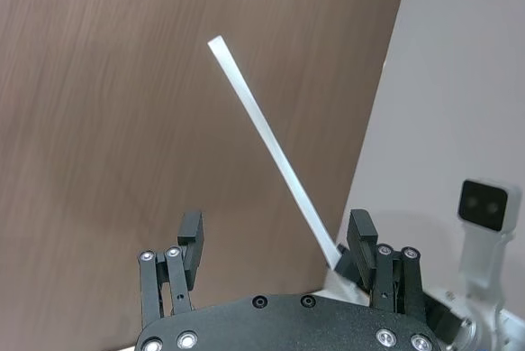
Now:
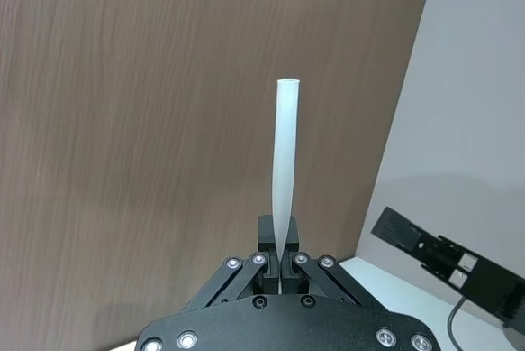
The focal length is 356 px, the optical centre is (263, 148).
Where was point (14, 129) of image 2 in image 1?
[28, 160]
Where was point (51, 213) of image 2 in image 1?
[50, 230]
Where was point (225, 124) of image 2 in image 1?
[201, 160]
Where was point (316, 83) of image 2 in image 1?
[284, 127]
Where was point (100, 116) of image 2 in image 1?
[96, 152]
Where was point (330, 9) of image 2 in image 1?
[296, 65]
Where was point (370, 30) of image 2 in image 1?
[333, 82]
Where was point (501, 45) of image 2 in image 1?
[446, 98]
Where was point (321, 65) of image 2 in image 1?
[289, 112]
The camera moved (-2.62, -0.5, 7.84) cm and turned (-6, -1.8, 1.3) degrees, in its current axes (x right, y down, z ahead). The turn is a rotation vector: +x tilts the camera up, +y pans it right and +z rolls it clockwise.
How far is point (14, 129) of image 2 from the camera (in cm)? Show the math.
In image 1: (28, 160)
Lens distortion: small
With the camera's turn undone = (28, 160) rotated by (6, 1.8, -1.3) degrees = (43, 128)
Disparity in x = 43 − 14 = 29 px
Pixels from centre = 43 − 263 = -220 px
Depth = (focal length × move right − pixels from centre × move ahead) / disparity = (356 × (-2.62) − (-220) × 7.84) / 29 = (-932.72 − (-1724.8)) / 29 = 792.08 / 29 = 27.3 cm
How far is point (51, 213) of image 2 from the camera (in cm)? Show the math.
In image 1: (50, 230)
Lens distortion: small
With the camera's turn undone = (50, 230) rotated by (6, 1.8, -1.3) degrees = (70, 195)
Disparity in x = 70 − 51 = 19 px
Pixels from centre = 70 − 263 = -193 px
Depth = (focal length × move right − pixels from centre × move ahead) / disparity = (356 × (-2.62) − (-193) × 7.84) / 19 = (-932.72 − (-1513.12)) / 19 = 580.4 / 19 = 30.5 cm
